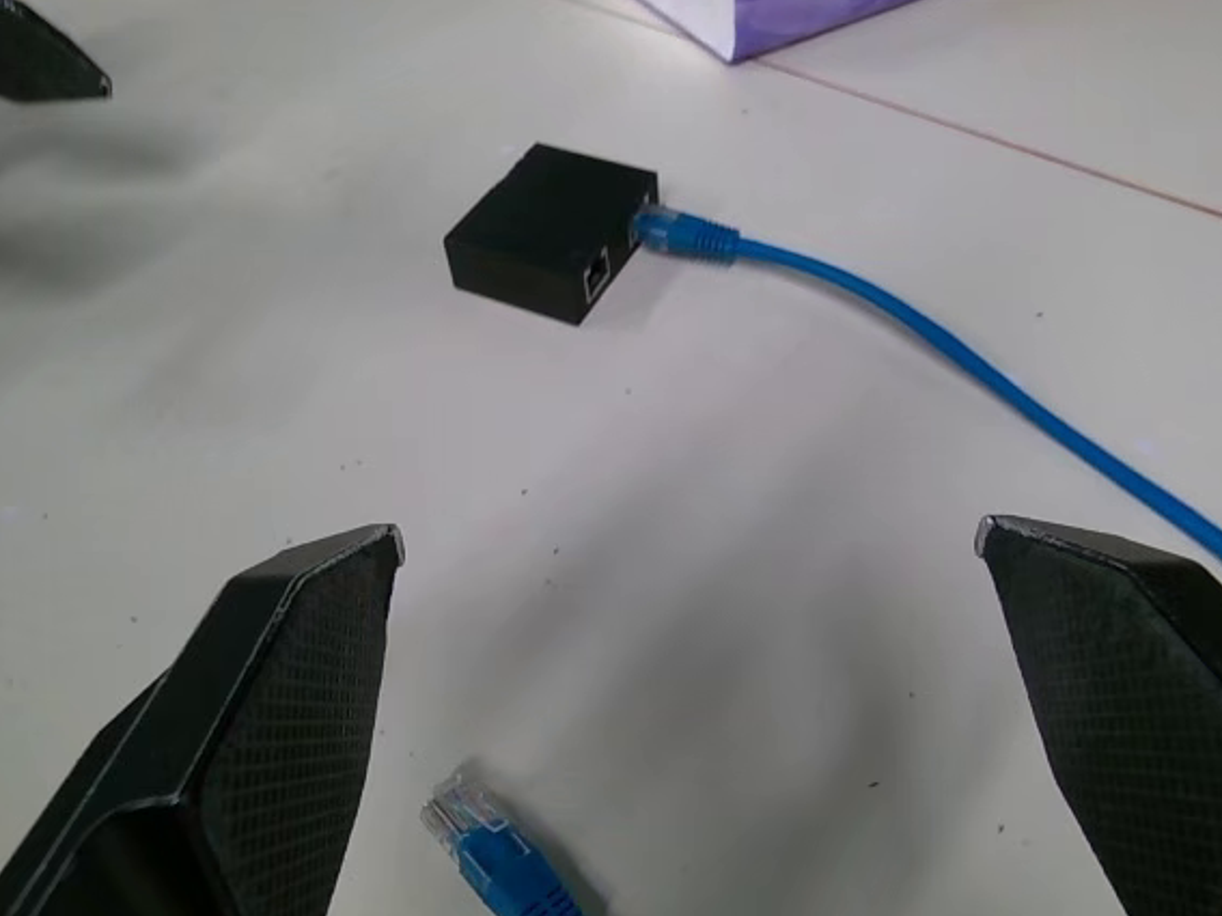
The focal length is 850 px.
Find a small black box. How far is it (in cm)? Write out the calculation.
Pixel: (544, 242)
Edges: (478, 206), (630, 253)
Span in the image = √((630 - 478)² + (253 - 206)²) = 159 px
Actual span ≈ 4.6 cm
Depth = focal length · actual span / span in the image = 850 · 4.6 / 159 = 24.6 cm
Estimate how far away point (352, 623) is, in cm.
8.6
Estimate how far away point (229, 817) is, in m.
0.061
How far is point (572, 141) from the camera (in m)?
0.292
